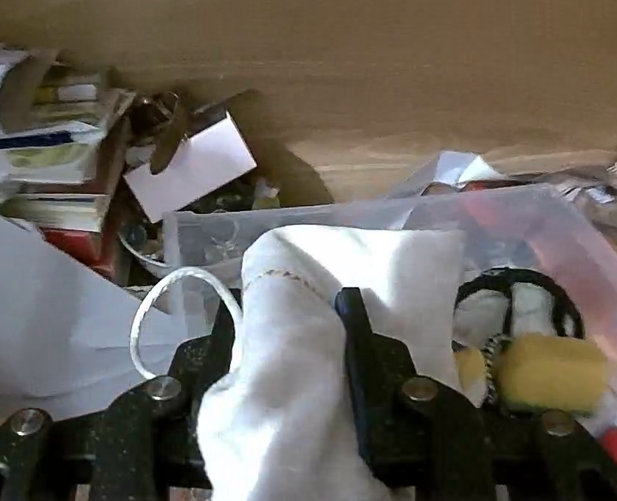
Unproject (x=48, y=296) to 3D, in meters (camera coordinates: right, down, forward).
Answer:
(-0.133, 0.027, 0.206)

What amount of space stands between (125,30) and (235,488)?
0.272 meters

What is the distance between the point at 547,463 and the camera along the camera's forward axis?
6.8cm

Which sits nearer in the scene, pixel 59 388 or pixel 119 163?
pixel 59 388

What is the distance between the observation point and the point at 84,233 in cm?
22.2

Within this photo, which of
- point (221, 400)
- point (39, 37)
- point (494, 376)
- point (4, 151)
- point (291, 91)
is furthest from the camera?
point (291, 91)

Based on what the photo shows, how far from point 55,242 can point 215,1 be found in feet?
0.573

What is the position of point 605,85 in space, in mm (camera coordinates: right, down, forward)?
(291, -148, 350)

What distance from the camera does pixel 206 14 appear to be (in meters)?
0.254

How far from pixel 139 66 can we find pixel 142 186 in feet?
0.294

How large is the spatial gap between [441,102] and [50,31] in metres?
0.293

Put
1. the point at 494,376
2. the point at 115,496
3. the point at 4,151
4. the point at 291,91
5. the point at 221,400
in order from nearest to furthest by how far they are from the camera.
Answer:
the point at 115,496
the point at 221,400
the point at 4,151
the point at 494,376
the point at 291,91

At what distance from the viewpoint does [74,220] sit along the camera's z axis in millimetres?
215

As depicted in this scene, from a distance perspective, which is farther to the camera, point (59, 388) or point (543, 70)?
point (543, 70)

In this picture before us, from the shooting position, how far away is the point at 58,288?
0.695 ft

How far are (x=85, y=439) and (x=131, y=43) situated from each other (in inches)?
10.04

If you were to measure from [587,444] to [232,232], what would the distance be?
0.192 m

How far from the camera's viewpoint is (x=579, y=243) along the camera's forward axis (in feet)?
0.861

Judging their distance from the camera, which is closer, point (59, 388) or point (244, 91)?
point (59, 388)

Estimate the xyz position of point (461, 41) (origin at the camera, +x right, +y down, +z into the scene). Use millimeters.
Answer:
(117, -153, 300)

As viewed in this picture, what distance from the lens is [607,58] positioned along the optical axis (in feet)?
1.082

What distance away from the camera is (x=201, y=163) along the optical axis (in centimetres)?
24.8

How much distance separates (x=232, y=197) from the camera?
28.6 centimetres
